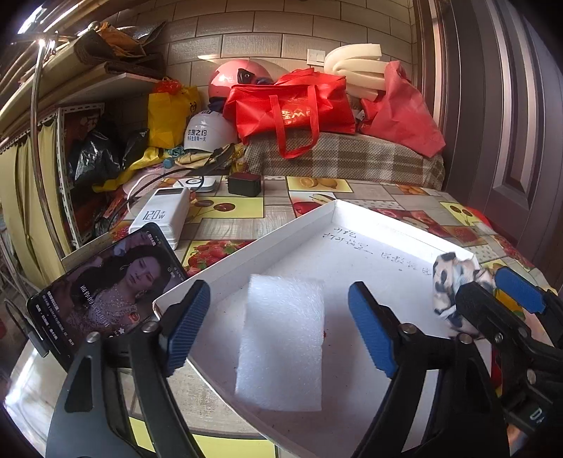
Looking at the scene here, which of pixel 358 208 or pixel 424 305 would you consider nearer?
pixel 424 305

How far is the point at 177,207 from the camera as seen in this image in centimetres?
29.1

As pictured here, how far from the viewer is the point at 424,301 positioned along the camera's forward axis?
197 mm

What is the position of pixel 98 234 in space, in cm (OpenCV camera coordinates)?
(-75.4, 1.6, 67.5)

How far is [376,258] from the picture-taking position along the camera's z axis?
0.884ft

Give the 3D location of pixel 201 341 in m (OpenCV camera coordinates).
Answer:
(-0.063, 0.091, 0.153)

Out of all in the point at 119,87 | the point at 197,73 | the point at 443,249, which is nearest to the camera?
the point at 443,249

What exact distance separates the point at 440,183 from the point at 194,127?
939mm

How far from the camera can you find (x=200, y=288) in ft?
0.35

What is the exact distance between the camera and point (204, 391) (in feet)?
0.38

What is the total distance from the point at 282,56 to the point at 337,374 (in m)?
1.06

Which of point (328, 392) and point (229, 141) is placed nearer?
point (328, 392)

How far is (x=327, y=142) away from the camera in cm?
62.0

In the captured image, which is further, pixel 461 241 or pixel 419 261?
pixel 461 241

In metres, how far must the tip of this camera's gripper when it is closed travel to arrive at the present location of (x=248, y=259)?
0.09

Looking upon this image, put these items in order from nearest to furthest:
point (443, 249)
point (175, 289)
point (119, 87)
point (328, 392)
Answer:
point (328, 392), point (175, 289), point (443, 249), point (119, 87)

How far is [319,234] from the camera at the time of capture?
0.32m

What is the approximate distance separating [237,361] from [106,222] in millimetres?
831

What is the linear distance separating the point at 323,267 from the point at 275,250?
59mm

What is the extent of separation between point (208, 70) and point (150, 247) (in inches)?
37.40

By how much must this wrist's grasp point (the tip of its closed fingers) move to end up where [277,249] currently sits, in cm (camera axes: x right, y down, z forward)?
(-0.1, -1.4, 11.7)

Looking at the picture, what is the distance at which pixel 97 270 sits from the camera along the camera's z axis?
131 millimetres

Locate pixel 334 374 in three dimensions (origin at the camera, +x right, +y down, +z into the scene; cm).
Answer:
(4.2, 10.8, 13.4)

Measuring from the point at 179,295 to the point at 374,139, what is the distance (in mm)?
717

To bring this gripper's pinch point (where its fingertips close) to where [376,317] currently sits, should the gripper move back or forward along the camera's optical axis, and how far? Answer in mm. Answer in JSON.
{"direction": "back", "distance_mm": 51}

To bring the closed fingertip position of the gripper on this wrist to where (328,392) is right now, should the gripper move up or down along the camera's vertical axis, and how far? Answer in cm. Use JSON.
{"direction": "down", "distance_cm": 8.1}

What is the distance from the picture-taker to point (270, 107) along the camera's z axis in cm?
56.4
